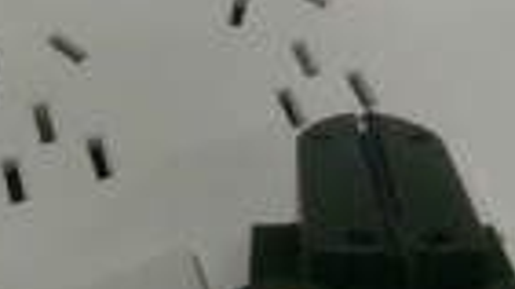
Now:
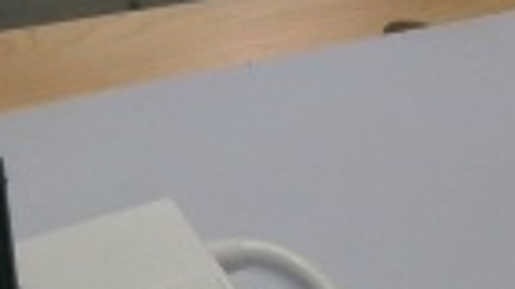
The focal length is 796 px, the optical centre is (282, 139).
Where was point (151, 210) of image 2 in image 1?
out of view
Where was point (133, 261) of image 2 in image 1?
out of view
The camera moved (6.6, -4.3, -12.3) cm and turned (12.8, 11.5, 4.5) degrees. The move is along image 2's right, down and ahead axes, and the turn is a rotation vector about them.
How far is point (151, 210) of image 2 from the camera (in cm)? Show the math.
Same point in image 1: out of view, so can't triangulate
Depth by eye ≈ 30.8 cm
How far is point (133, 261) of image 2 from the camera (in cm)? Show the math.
Same point in image 1: out of view, so can't triangulate
Depth by eye ≈ 28.7 cm
